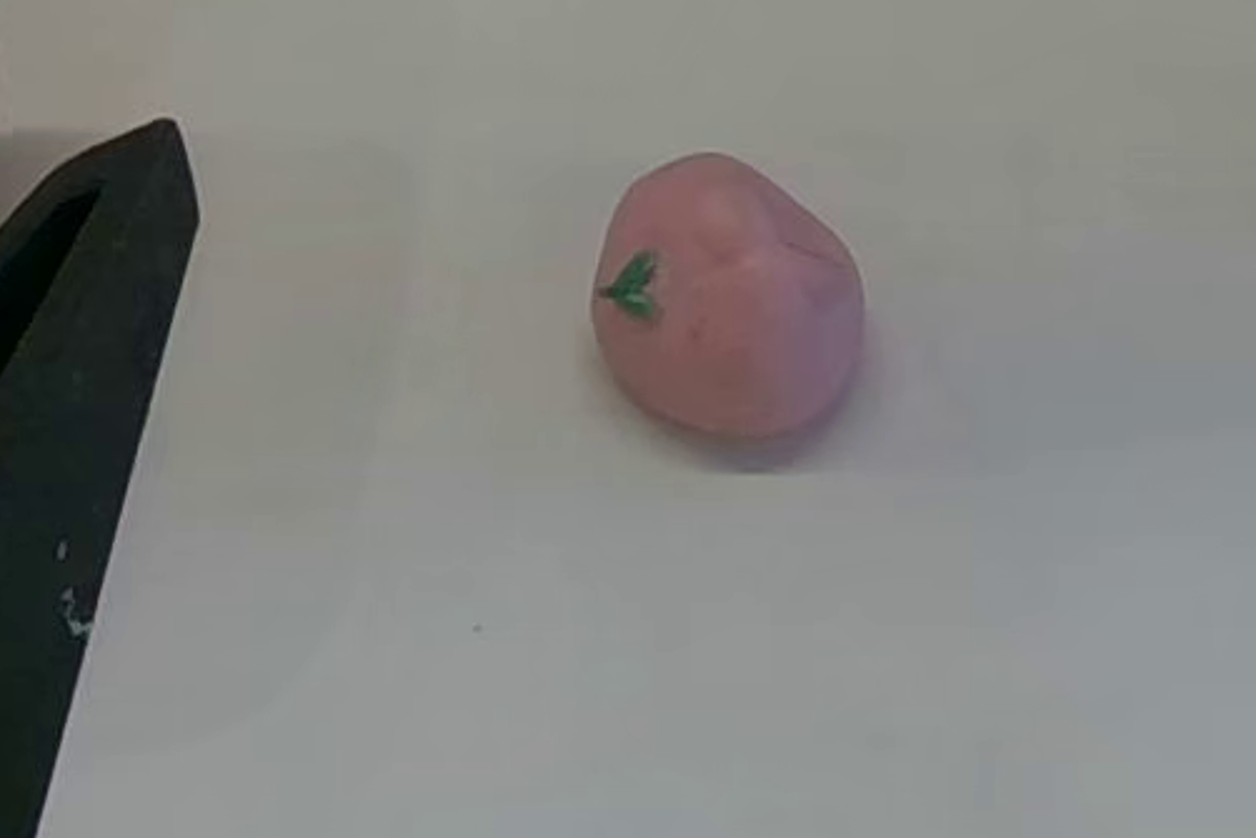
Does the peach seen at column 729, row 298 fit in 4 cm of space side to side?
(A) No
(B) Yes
(A)
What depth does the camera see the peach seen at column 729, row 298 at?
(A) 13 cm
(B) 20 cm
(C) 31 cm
(C)
